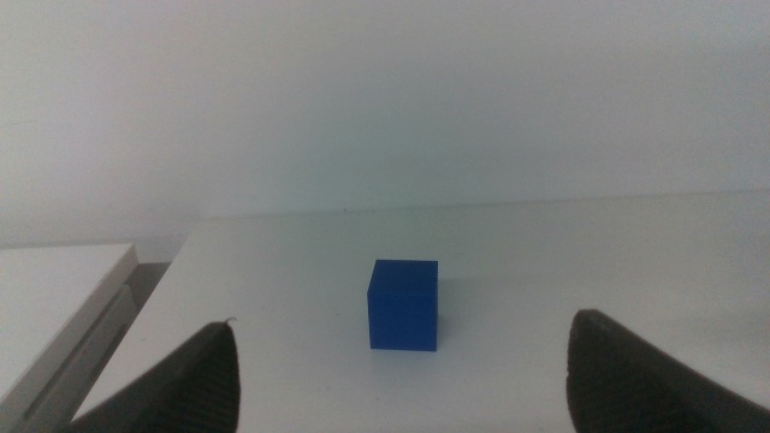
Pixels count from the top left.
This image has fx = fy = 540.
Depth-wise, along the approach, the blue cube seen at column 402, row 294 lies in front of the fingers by 24.5 centimeters.
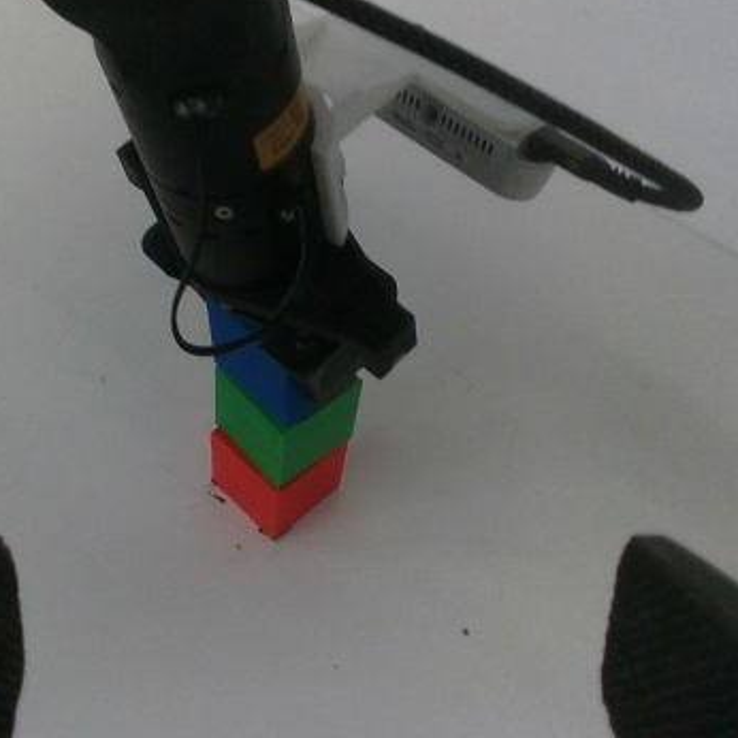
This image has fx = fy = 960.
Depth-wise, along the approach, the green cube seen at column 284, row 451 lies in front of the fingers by 29.7 centimeters.
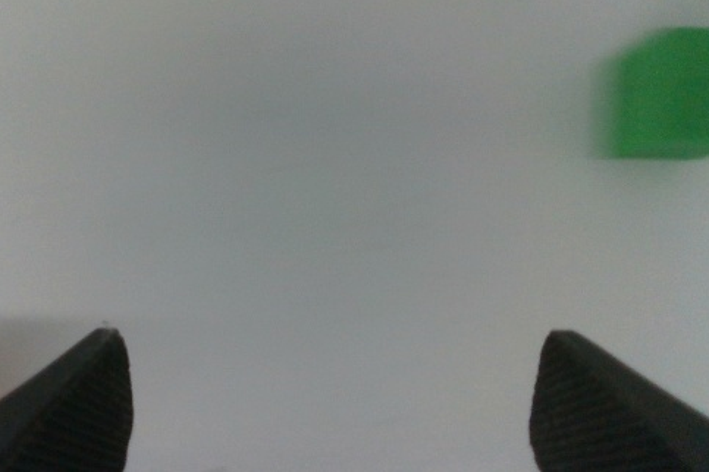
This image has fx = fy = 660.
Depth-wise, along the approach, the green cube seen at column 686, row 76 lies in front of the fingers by 18.6 centimeters.
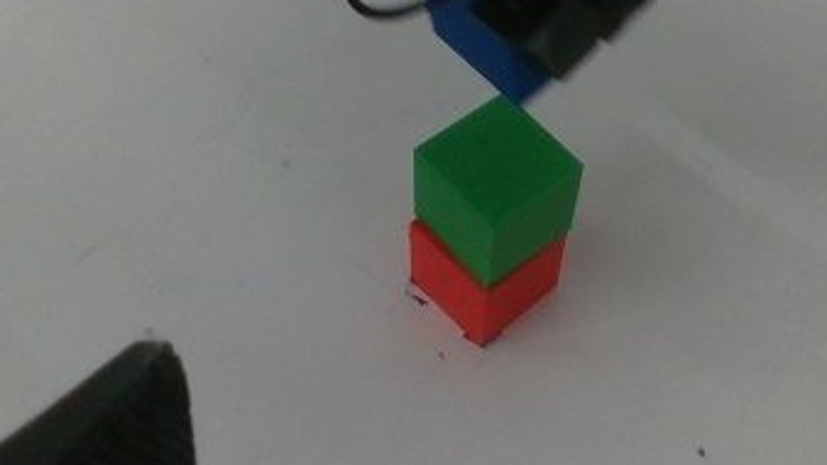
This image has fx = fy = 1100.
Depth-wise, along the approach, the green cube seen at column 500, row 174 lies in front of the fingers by 30.4 centimeters.
